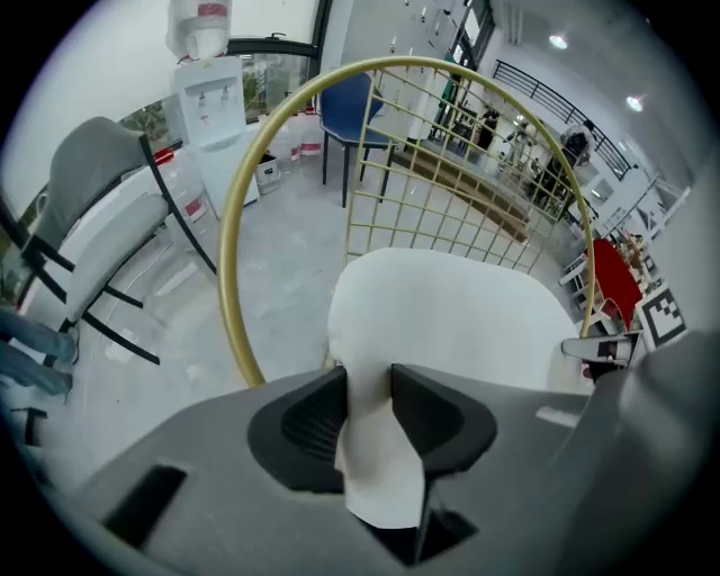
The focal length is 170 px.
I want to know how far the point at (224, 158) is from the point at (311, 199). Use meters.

0.565 m

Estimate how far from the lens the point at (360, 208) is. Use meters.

1.076 m

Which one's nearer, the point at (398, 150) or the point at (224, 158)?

the point at (224, 158)

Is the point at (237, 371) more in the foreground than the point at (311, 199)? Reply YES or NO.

YES

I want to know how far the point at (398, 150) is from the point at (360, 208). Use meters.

1.304 m

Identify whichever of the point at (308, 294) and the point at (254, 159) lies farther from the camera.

the point at (308, 294)

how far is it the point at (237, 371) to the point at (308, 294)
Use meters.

0.397 m

